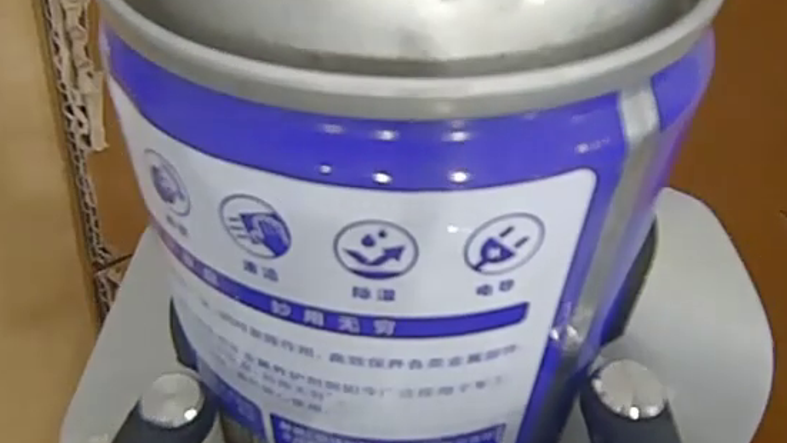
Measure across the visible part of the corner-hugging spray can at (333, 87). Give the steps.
Real span: about 5.7 cm
Endpoints: (110, 87), (703, 87)
Span in the image = 703 - 110 = 593 px
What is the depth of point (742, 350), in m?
0.094
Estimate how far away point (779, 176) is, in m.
0.244
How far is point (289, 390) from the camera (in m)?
0.080
